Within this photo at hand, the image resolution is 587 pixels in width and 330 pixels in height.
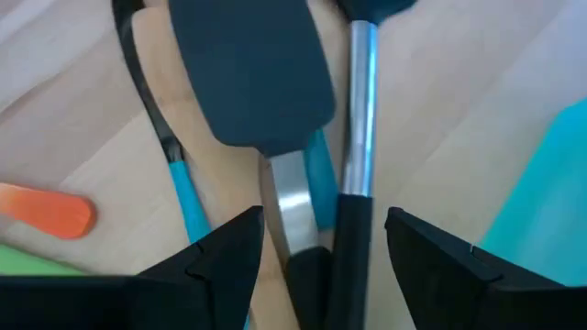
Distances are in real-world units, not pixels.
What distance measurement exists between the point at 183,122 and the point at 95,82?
56mm

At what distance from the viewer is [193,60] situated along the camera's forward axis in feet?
0.498

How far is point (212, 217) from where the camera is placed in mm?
168

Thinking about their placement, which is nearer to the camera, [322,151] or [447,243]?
[447,243]

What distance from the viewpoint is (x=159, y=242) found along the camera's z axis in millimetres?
164

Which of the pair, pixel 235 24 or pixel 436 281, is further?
pixel 235 24

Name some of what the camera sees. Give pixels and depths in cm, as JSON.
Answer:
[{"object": "black spatula", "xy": [257, 73], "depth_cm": 15.2}]

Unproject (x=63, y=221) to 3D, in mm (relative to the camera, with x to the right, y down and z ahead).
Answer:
(-124, 29, 157)

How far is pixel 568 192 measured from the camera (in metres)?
0.184

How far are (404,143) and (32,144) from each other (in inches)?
8.44

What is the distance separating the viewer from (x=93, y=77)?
17.1cm

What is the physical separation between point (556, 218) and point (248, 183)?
191 mm

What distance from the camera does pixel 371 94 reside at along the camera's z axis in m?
0.169

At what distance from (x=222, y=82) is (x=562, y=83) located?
0.221 meters

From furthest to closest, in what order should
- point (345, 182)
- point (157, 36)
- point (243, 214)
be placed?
point (157, 36)
point (345, 182)
point (243, 214)

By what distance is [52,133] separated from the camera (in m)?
0.166

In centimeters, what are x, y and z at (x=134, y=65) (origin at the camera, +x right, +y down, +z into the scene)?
(-9.5, -6.0, 17.3)

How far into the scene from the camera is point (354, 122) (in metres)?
0.163
